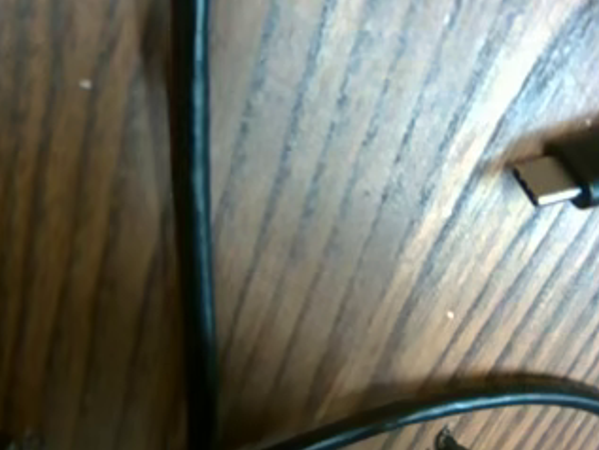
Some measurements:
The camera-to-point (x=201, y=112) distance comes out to 3.2 inches.
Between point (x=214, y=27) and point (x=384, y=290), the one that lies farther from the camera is point (x=384, y=290).
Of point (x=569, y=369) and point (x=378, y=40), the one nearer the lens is point (x=378, y=40).
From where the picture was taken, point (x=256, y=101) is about 3.3 inches away.
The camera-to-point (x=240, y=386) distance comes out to 4.0 inches.
